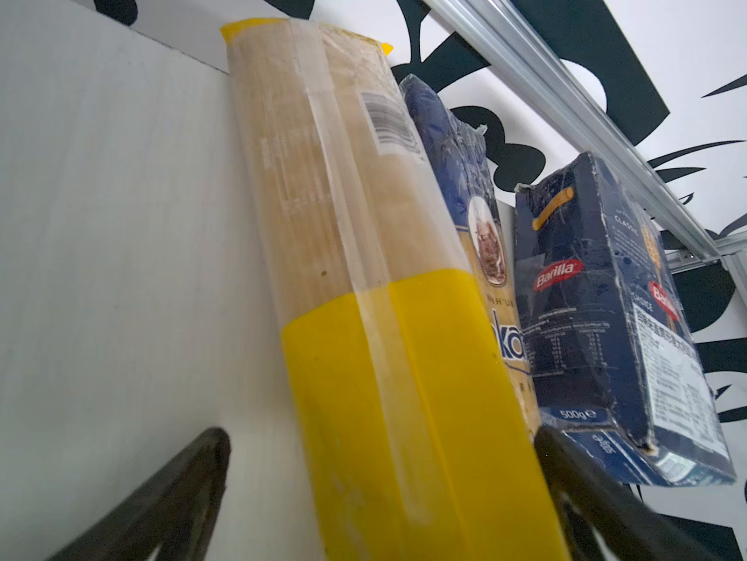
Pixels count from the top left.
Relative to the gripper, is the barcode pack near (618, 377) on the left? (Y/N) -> N
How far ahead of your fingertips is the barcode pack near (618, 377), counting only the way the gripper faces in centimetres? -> 6.6
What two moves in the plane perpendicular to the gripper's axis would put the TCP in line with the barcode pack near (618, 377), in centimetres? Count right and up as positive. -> 13.3, -3.8
